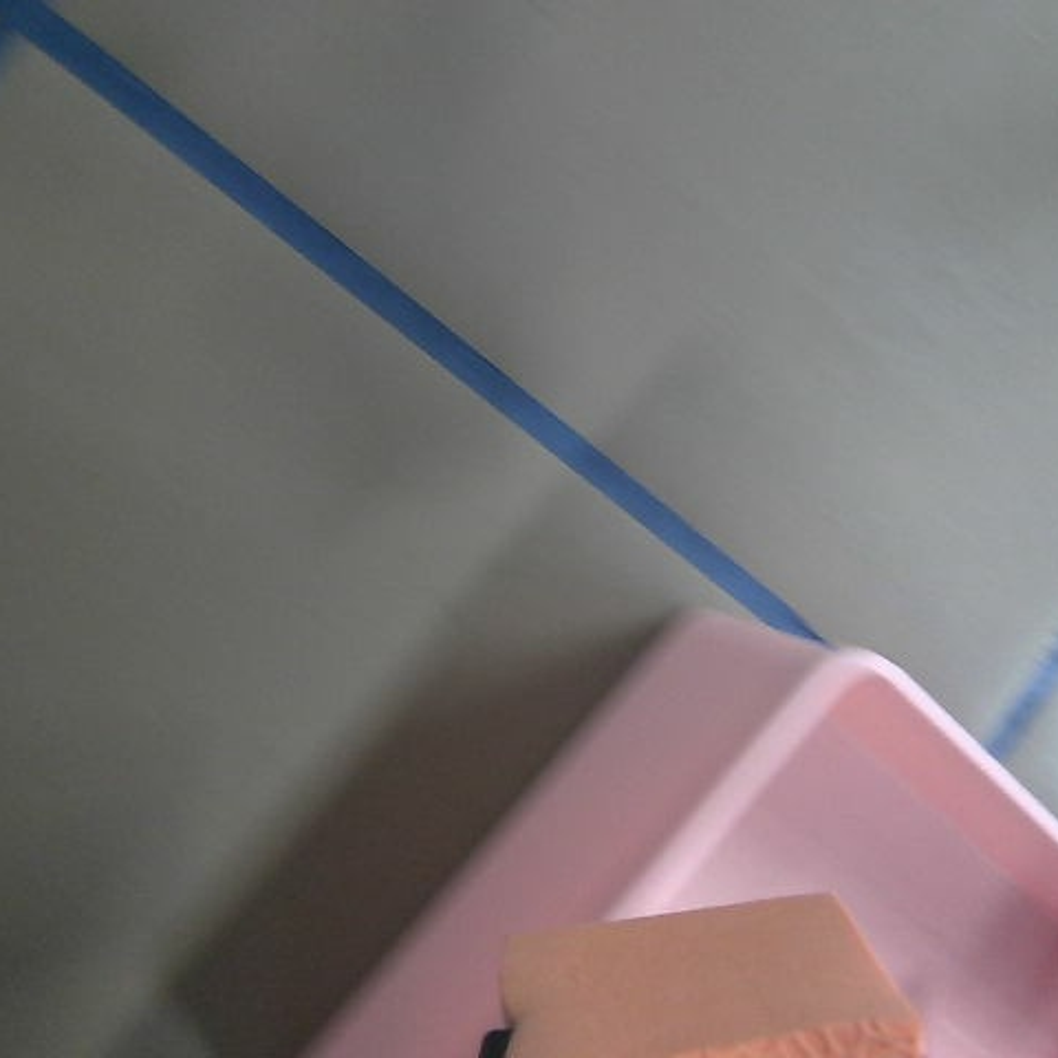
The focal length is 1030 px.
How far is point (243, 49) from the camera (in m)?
0.283
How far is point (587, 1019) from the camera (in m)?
0.150
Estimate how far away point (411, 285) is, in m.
0.309
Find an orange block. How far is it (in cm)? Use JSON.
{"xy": [717, 995], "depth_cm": 15.3}
